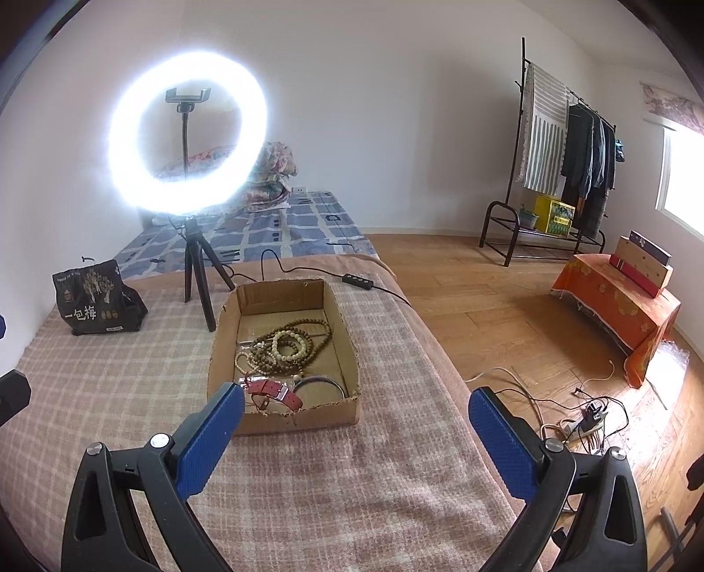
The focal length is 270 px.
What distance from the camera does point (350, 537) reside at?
0.190 m

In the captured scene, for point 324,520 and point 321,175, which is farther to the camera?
point 321,175

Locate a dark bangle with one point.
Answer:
[318, 379]

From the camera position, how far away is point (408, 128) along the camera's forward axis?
1.476 metres

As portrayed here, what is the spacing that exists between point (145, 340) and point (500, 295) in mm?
1446

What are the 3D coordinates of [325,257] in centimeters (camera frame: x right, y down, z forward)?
(-7.5, -12.6, 70.2)

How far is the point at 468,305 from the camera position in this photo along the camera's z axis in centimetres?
117.5

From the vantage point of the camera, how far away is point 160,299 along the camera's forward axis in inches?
19.74

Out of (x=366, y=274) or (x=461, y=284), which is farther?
(x=461, y=284)

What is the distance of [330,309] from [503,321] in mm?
947

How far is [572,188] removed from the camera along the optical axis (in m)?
1.509

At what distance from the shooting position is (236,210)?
112.1 cm

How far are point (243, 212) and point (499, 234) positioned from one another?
76.45 inches

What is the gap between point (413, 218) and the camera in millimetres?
1873

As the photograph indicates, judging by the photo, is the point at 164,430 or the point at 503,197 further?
the point at 503,197

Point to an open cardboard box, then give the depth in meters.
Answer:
(224, 334), 0.365 meters

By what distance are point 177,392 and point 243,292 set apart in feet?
0.680

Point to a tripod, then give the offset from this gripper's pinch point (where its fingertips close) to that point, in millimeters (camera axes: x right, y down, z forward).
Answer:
[198, 281], offset (-280, -79, 298)

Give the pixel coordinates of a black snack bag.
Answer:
(94,299)

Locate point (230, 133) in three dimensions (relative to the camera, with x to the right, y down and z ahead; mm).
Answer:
(-732, -1022, 1242)

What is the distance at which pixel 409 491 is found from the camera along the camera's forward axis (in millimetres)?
234

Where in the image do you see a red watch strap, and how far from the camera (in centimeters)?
[275,389], 27.0 centimeters
